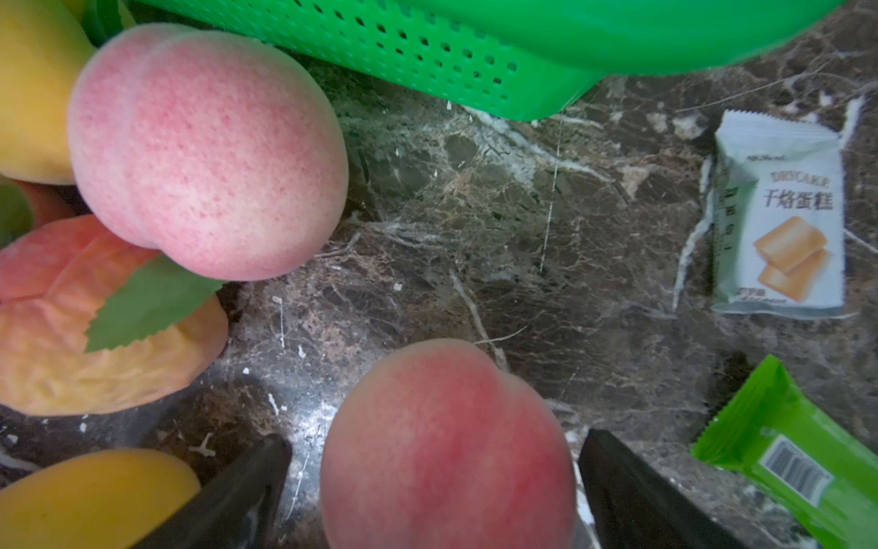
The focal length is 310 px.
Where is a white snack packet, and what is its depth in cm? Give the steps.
Pixel: (778, 214)
Edge pixels: (779, 119), (779, 314)
Apparent span = 314 - 119 = 195 px
Real span: about 8.4 cm
Depth = focal length * real span / apparent span = 310 * 8.4 / 195 = 13.4 cm
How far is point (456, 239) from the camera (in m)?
0.15
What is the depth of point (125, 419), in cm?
15.6
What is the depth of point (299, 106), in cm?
9.5
